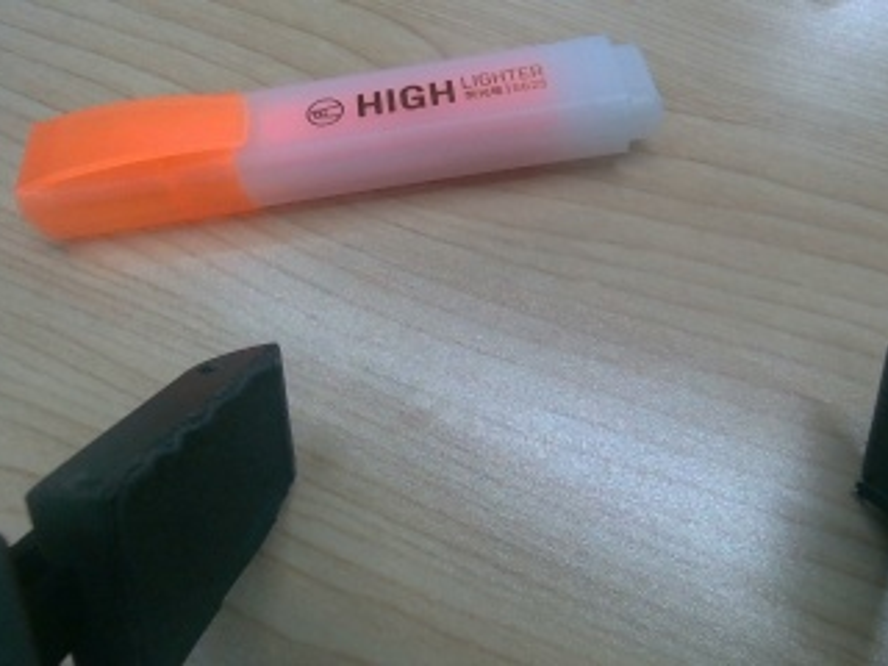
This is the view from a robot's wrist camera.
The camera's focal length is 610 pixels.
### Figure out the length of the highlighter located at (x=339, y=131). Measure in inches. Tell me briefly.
Physically, the highlighter located at (x=339, y=131) is about 4.7 in in length.

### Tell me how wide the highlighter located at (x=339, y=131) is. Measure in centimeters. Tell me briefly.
A gripper closing on the highlighter located at (x=339, y=131) needs an opening of about 2.2 cm.

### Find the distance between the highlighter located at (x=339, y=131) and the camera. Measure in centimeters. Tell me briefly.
The estimated depth of the highlighter located at (x=339, y=131) from the camera is 11.3 cm.

